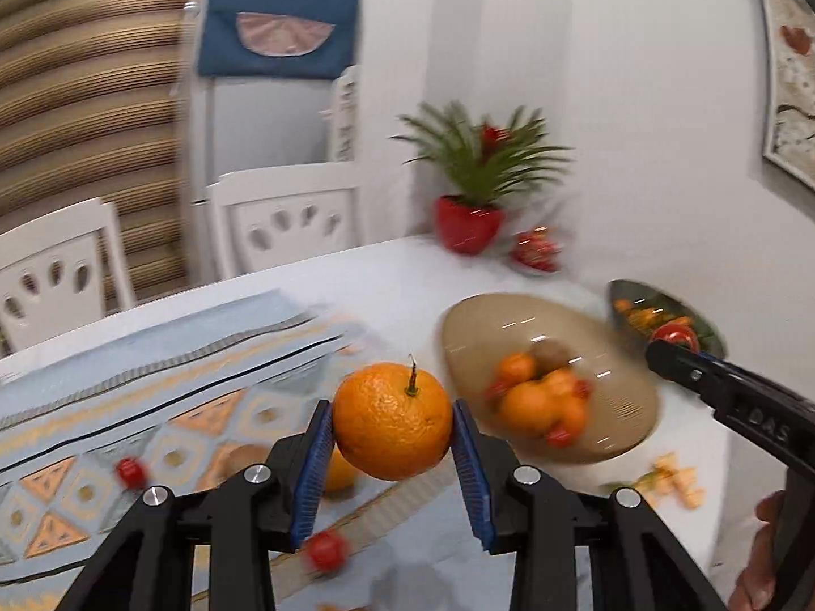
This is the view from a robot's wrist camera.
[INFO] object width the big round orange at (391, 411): 3.8 cm.
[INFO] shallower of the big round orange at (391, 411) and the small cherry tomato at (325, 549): The big round orange.
